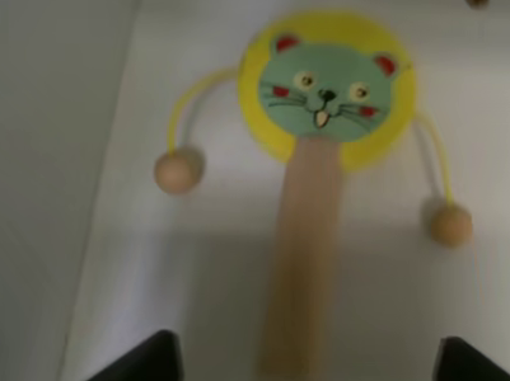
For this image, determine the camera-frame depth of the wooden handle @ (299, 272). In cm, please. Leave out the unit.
11.2
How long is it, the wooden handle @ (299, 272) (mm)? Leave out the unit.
66
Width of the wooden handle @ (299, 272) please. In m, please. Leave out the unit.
0.015
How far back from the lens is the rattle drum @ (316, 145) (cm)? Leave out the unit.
11.9
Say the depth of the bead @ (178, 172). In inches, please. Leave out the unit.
4.6
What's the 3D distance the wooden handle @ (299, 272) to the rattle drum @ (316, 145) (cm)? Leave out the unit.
3.6
